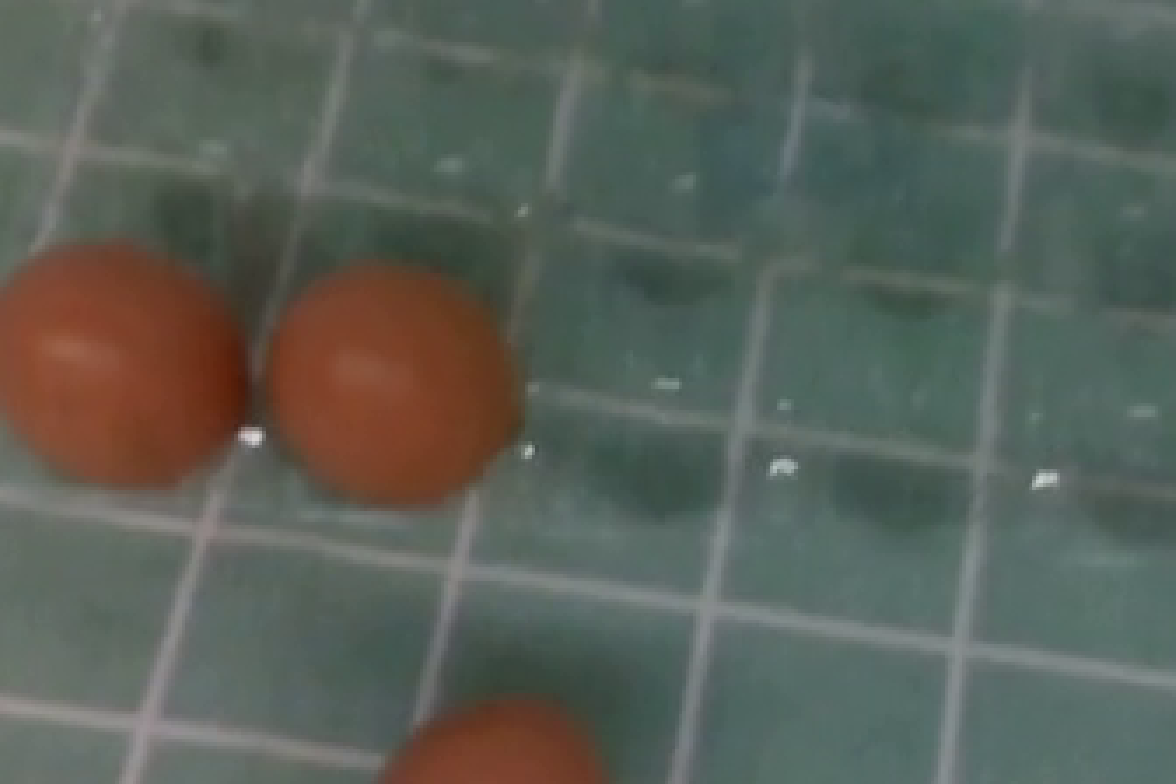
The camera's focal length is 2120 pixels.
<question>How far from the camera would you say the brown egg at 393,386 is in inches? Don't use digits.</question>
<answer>fourteen inches</answer>
